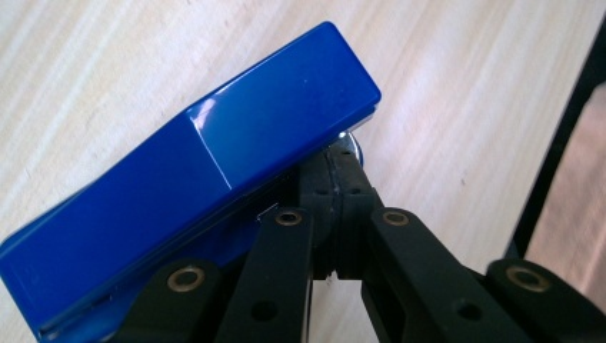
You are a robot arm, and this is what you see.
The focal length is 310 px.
| 3D distance between the stapler at (193,193) and pixel (520,149) | 5 in |
